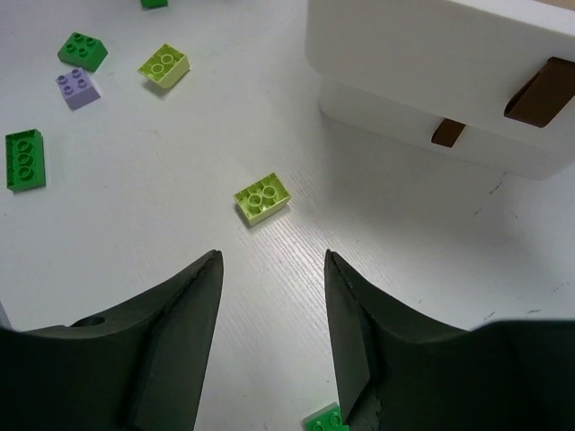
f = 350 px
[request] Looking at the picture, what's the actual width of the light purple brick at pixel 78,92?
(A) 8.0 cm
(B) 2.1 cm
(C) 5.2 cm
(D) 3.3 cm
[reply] D
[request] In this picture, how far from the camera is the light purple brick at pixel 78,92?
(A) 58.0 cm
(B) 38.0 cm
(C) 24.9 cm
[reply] B
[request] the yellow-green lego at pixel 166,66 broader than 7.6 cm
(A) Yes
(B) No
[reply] B
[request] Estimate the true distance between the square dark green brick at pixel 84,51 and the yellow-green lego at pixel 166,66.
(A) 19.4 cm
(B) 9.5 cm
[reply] B
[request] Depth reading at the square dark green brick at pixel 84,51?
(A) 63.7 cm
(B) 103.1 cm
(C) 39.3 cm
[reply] C
